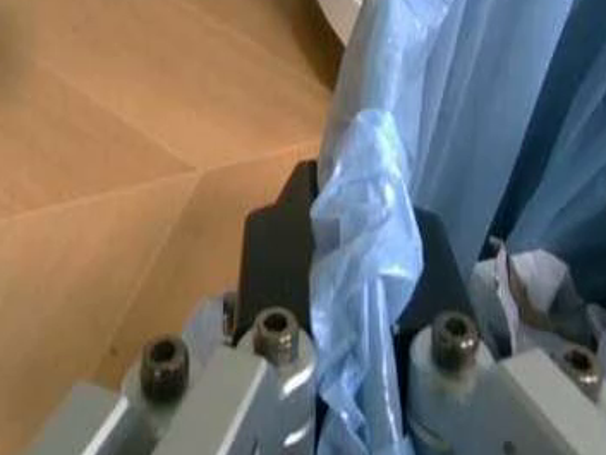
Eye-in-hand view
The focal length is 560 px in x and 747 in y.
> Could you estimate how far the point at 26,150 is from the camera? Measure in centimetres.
50.2 centimeters
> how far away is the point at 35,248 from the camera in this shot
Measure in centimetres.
46.6 centimeters
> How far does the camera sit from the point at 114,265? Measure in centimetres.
47.4 centimeters
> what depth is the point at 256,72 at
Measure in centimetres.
59.3 centimeters
